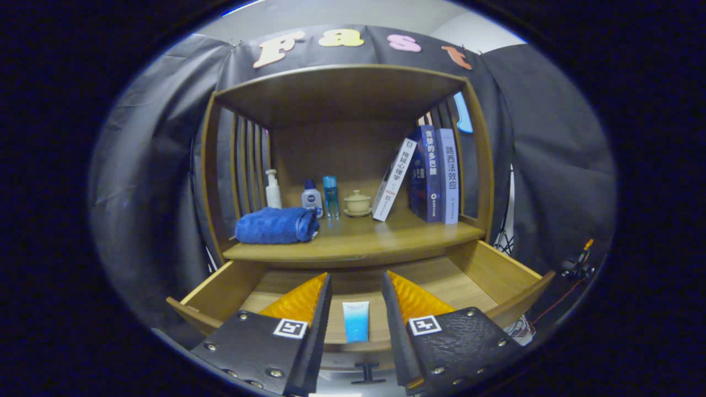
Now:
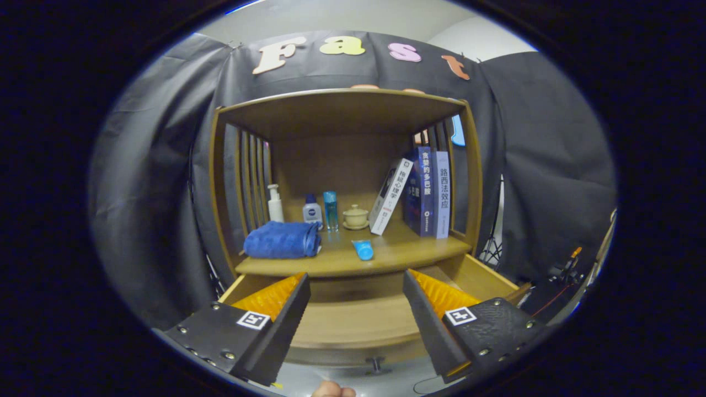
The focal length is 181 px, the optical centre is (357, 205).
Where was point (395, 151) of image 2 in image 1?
[399, 136]
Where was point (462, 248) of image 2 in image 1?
[474, 233]
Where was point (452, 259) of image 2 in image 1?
[463, 247]
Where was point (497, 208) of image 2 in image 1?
[508, 200]
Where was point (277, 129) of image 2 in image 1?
[277, 115]
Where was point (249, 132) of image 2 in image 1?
[246, 118]
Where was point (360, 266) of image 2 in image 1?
[359, 252]
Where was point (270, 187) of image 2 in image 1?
[268, 173]
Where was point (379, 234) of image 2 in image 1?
[382, 219]
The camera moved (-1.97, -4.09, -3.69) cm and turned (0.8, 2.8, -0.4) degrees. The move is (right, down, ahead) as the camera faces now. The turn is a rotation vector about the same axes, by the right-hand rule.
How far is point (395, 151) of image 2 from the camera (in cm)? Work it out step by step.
In image 1: (399, 136)
Lens distortion: too large to triangulate
Depth: about 64.8 cm
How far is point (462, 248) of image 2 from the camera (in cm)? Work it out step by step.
In image 1: (474, 233)
Lens distortion: too large to triangulate
Depth: about 34.5 cm
